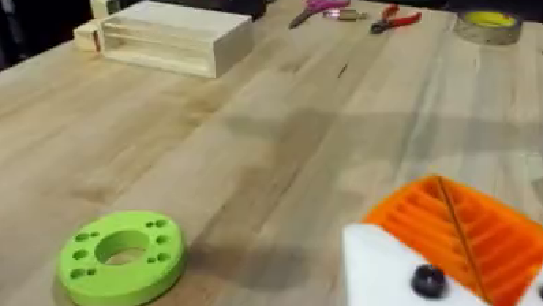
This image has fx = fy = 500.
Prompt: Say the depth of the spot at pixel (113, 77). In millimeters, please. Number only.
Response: 677

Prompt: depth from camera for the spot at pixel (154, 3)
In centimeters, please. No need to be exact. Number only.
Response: 77

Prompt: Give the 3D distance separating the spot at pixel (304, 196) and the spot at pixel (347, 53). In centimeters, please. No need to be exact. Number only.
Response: 35

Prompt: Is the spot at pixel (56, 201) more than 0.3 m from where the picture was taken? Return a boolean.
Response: True

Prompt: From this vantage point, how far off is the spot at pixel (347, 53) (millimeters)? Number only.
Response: 735

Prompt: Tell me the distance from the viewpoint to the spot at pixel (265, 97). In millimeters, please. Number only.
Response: 620

